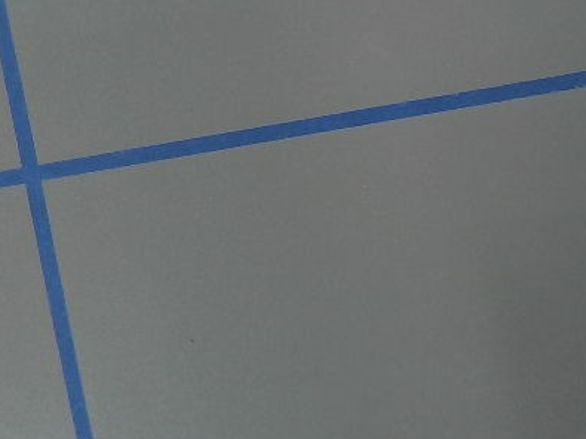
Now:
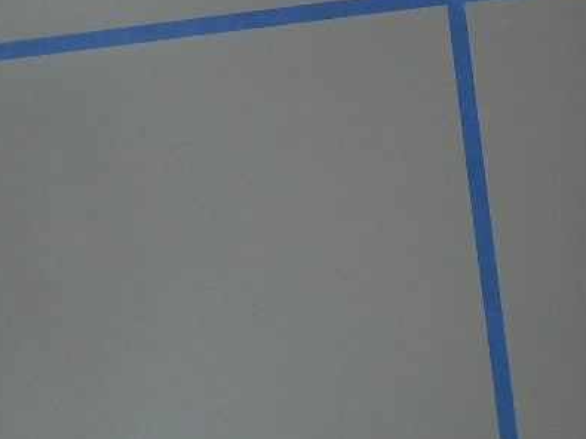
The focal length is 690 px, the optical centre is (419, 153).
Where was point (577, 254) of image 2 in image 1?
[160, 398]
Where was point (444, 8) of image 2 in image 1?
[22, 186]
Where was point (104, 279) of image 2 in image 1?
out of view
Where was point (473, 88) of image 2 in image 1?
[56, 257]
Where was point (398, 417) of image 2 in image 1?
out of view
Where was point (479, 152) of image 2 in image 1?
[66, 313]
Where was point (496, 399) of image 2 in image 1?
out of view
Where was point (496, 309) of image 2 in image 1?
out of view
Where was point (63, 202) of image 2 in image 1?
out of view
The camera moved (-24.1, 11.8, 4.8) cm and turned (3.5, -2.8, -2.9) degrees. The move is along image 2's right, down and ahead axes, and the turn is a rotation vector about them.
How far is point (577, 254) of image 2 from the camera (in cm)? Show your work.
In image 1: (160, 398)
Lens distortion: small
Without the rotation = (160, 398) rotated by (-3.5, 2.8, 2.9) degrees = (179, 429)
Parallax in x = 179 - 577 = -398 px
Pixels from centre = 179 - 419 = -240 px
Depth = (focal length · move right - pixels from centre · move ahead) / parallax = (690 · (-24.1) - (-240) · 4.8) / (-398) = (-16629 - (-1152)) / (-398) = -15477 / (-398) = 38.9 cm
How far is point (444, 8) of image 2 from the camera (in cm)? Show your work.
In image 1: (22, 186)
Lens distortion: small
Without the rotation = (22, 186) rotated by (-3.5, 2.8, 2.9) degrees = (62, 208)
Parallax in x = 62 - 444 = -382 px
Pixels from centre = 62 - 419 = -357 px
Depth = (focal length · move right - pixels from centre · move ahead) / parallax = (690 · (-24.1) - (-357) · 4.8) / (-382) = (-16629 - (-1713.6)) / (-382) = -14915.4 / (-382) = 39.0 cm
